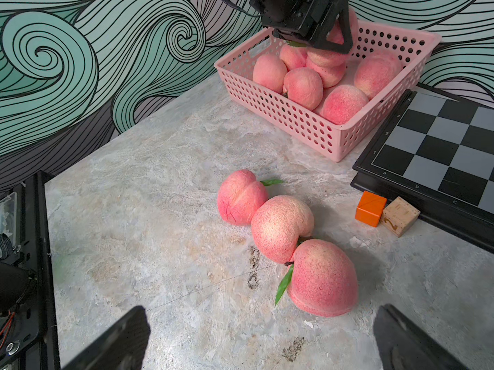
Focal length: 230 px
In the comparison of the pink basket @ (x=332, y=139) and the orange cube, the gripper's nearest is the orange cube.
The remaining forward travel before the fingers are even with the peach @ (x=282, y=221) is 0.160m.
The horizontal offset in the image from the tool tip to the peach @ (x=282, y=221) is 0.027m to the right.
